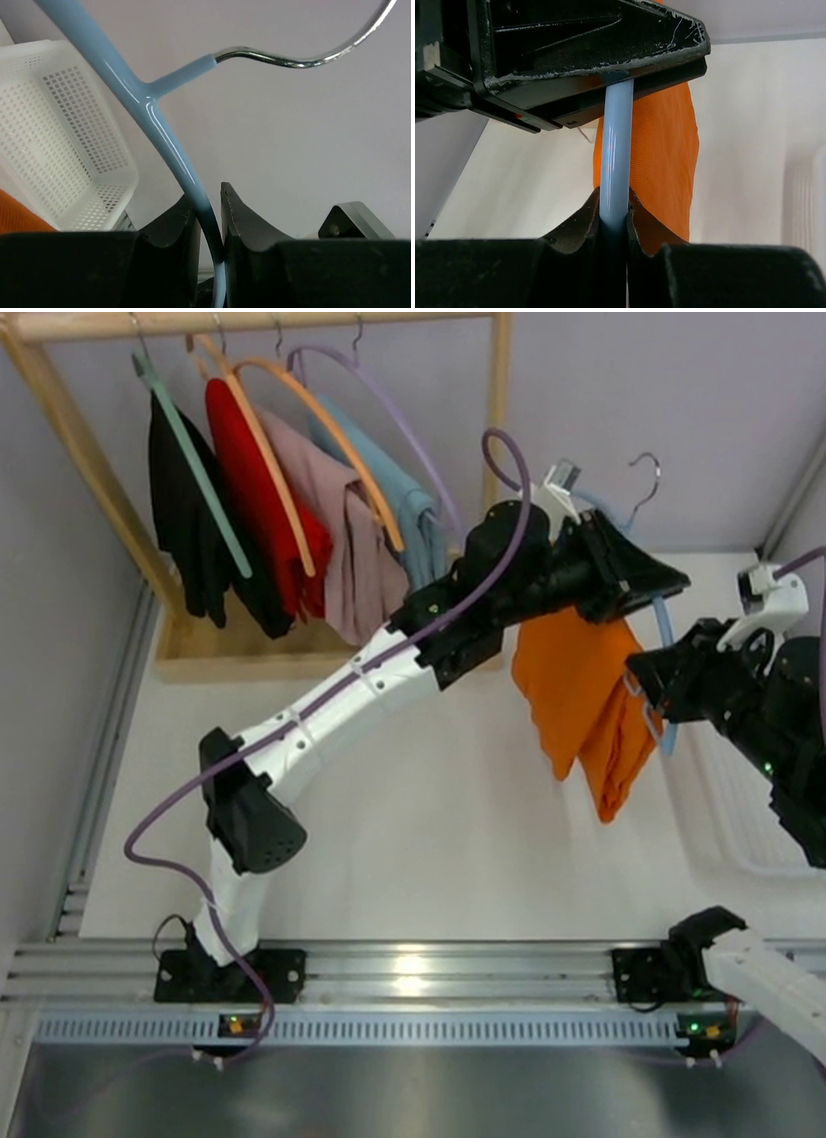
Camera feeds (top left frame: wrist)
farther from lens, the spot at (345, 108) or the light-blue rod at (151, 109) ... the spot at (345, 108)
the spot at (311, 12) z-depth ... 0.412 meters
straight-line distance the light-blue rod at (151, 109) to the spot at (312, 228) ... 0.641 meters
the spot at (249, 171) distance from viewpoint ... 0.577 meters
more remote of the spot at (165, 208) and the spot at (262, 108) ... the spot at (165, 208)
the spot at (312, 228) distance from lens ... 0.617 meters
